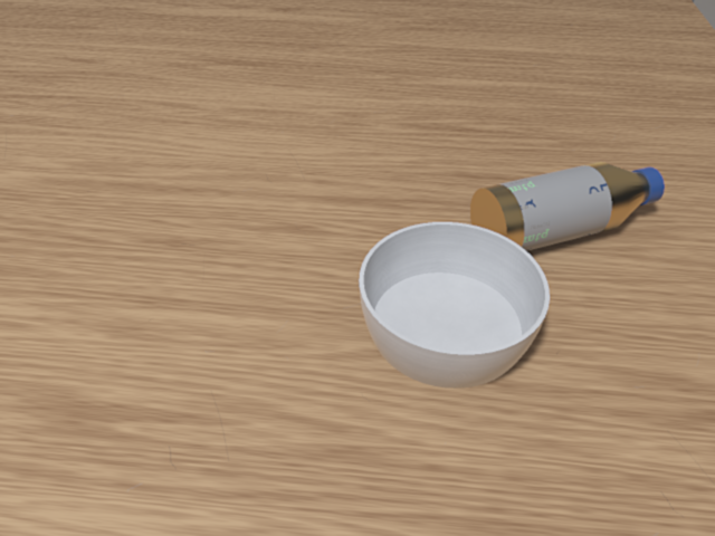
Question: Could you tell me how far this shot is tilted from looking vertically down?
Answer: About 47°

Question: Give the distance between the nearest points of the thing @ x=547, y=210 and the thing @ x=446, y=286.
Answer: About 12 mm

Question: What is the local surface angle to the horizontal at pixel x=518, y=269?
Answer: About 83°

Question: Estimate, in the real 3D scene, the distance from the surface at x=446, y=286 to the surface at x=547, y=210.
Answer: About 95 mm

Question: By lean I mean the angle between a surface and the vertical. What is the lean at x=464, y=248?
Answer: About 9°

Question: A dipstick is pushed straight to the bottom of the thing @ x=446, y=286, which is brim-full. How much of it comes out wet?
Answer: About 41 mm

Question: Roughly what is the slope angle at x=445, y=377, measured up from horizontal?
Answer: About 76°

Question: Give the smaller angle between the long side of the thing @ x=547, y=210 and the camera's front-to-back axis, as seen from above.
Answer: About 69°

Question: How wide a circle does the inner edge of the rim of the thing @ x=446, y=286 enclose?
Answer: About 119 mm

